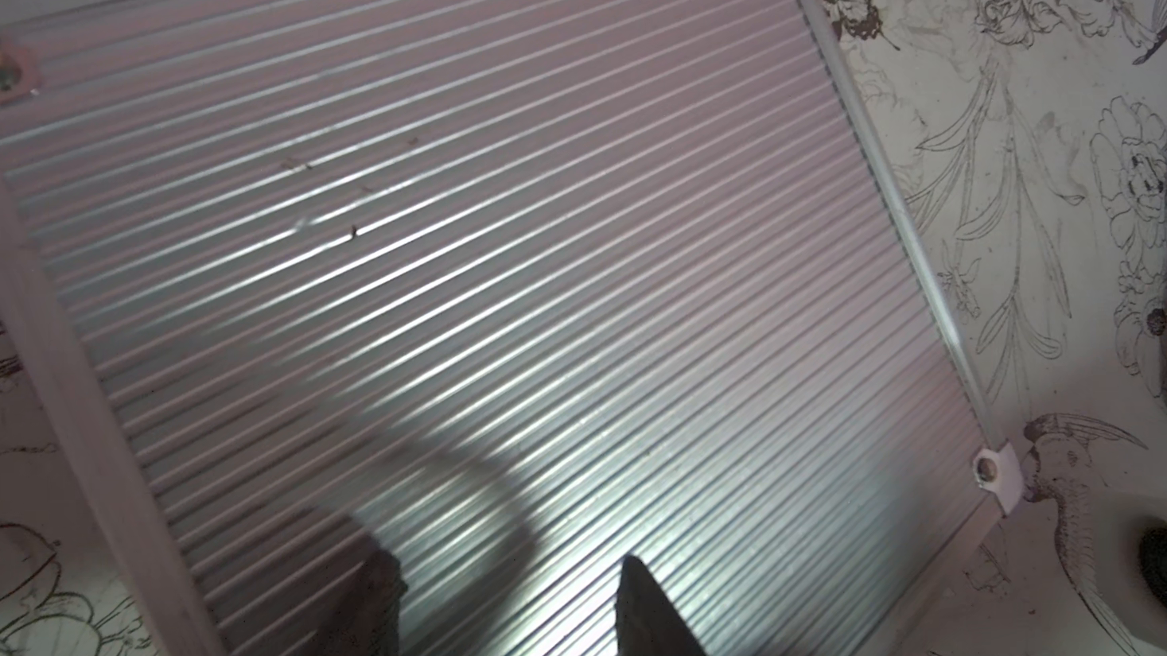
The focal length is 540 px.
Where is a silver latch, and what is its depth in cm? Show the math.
Position in the image: (997, 468)
Endpoints: (991, 450), (1009, 514)
Size in the image = sqrt((1009 - 991)^2 + (514 - 450)^2) = 66 px
Real size ≈ 1.9 cm
Depth = focal length * real size / size in the image = 540 * 1.9 / 66 = 15.5 cm
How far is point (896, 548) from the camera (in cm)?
14.5
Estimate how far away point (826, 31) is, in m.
0.154
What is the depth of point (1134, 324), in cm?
30.6
